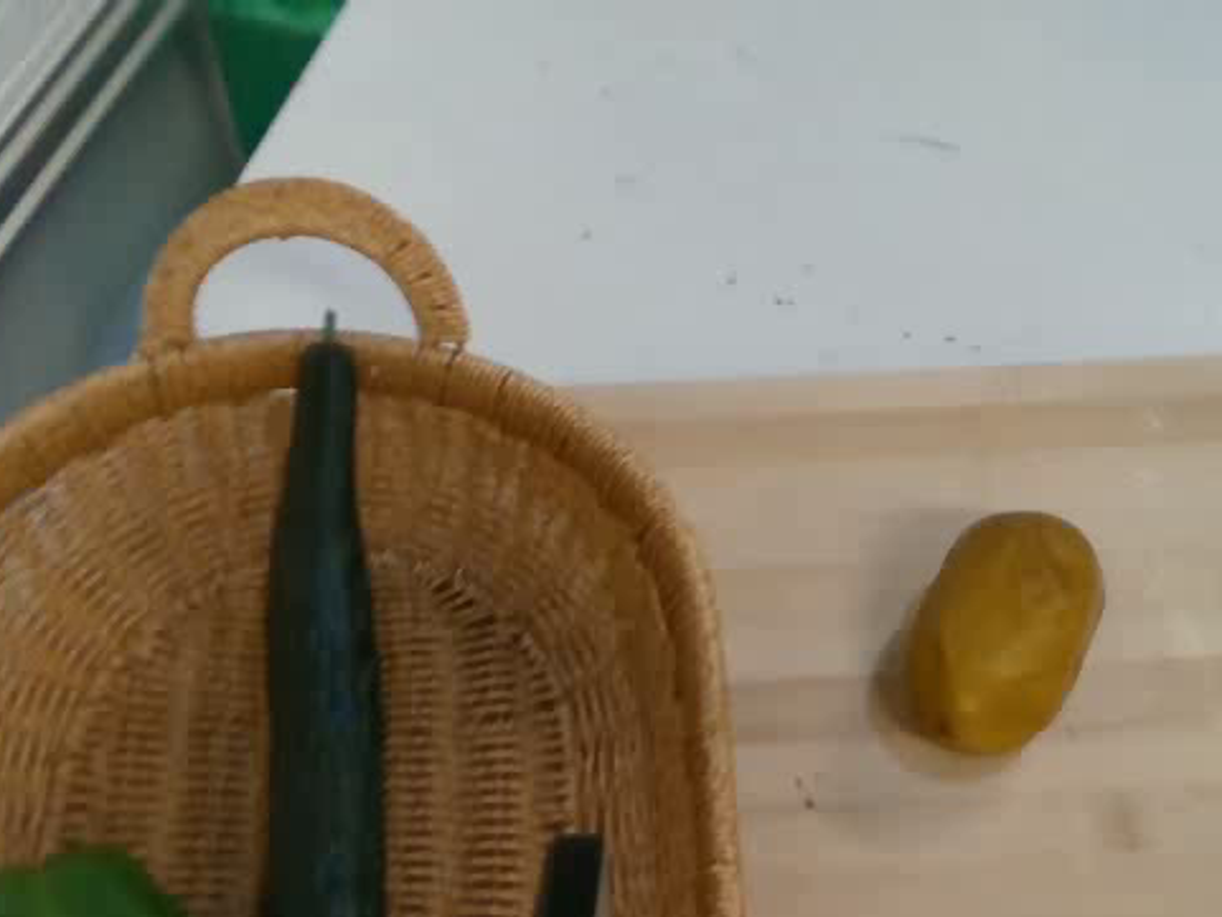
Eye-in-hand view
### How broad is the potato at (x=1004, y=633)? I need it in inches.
2.2 inches

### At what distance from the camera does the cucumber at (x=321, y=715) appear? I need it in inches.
17.9 inches

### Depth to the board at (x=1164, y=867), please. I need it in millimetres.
516 millimetres

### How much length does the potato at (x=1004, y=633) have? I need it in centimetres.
8.9 centimetres

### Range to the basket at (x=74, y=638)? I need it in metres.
0.523 metres

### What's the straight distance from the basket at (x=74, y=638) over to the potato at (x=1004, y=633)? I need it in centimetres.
31.0 centimetres

